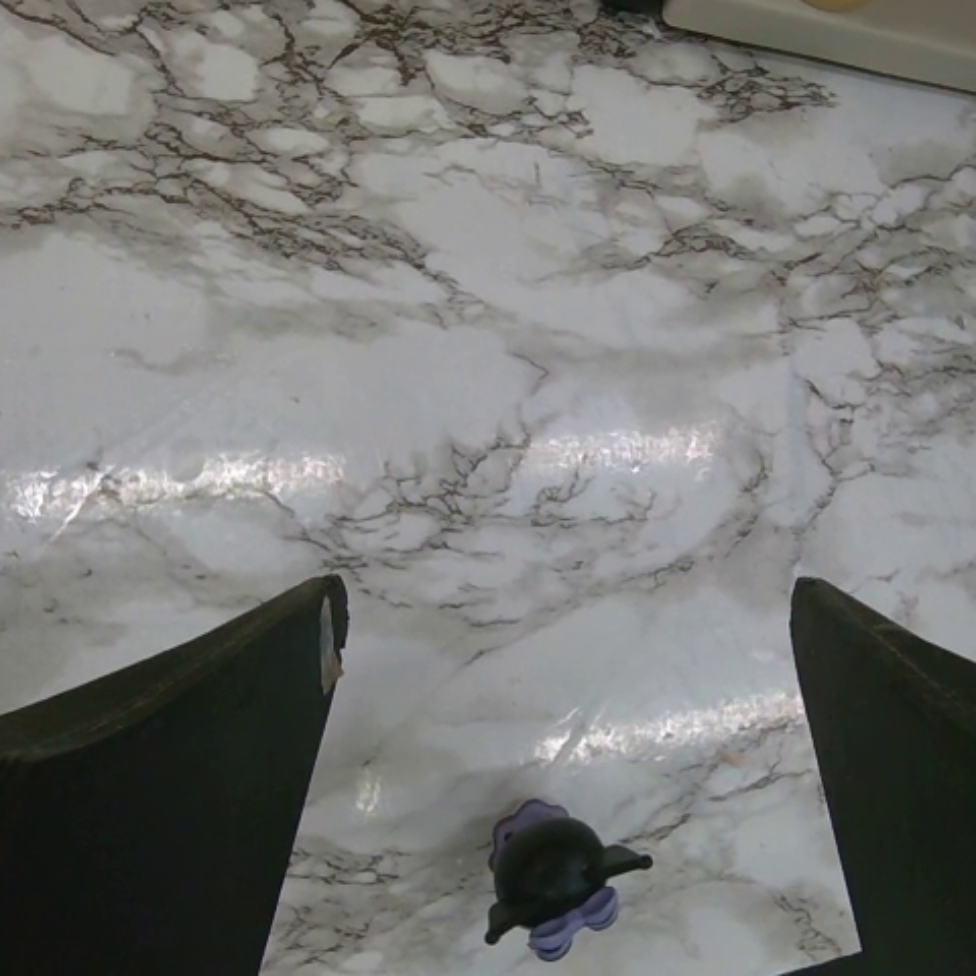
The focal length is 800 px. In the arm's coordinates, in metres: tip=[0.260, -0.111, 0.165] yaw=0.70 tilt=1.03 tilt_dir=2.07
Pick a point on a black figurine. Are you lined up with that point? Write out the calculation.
Black figurine: pixel (550, 863)
Going straight down, the gripper lands at: (446, 597)
Gap right in the image: about 0.027 m
Gap up in the image: about -0.083 m
Image right, in the arm's axes = (cos(yaw), sin(yaw)) = (cos(0.70), sin(0.70)) = (0.765, 0.644)
Image up, in the arm's axes = (-sin(yaw), cos(yaw)) = (-0.644, 0.765)
Move = gap right * image right + gap up * image up = 0.027 * (0.765, 0.644) + (-0.083) * (-0.644, 0.765) = (0.074, -0.046) m
New position = tip + move = (0.260, -0.111) + (0.074, -0.046) = (0.334, -0.157) m
Length of the move = sqrt(0.074^2 + (-0.046)^2) = 0.087 m
Lined up (within 0.02 m)? 0.087 >= 0.02, so no
